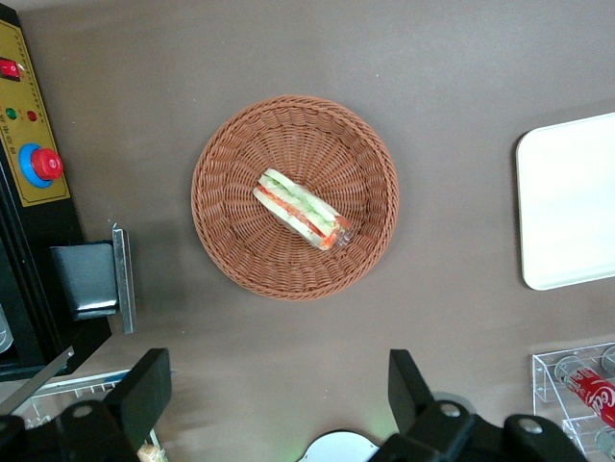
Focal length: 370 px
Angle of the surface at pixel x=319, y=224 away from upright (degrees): 51
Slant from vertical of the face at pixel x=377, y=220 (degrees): 29
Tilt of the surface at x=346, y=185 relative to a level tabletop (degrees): 3
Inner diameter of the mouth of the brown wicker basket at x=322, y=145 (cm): 27.4
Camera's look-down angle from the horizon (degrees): 75
